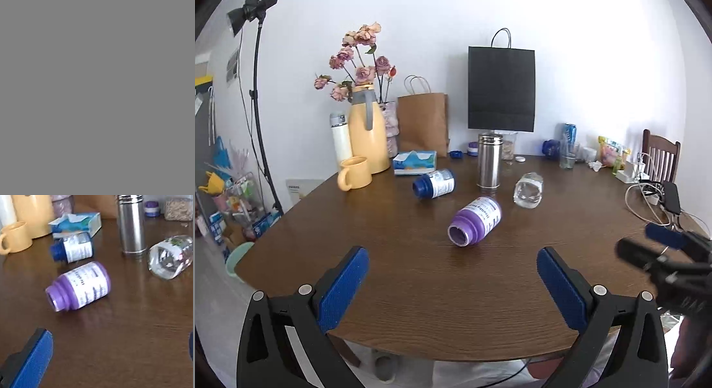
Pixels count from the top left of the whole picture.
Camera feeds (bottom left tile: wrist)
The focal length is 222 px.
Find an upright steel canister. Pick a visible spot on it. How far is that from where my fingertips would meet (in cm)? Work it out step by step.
Where the fingertips would meet: at (124, 331), depth ≈ 12.9 cm
Upright steel canister: at (132, 223), depth ≈ 47.3 cm
Ahead = object depth - fingertip depth = 47.3 - 12.9 = 34.4 cm
Right of the fingertips ≈ 2.1 cm
Down from the fingertips ≈ -13.9 cm
Straight-line distance = √(ahead² + right² + down²) = √(34.4² + 2.1² + (-13.9)²) = 37.2 cm
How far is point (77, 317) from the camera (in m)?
0.353
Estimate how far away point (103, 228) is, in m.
0.717
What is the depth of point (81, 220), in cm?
62.2
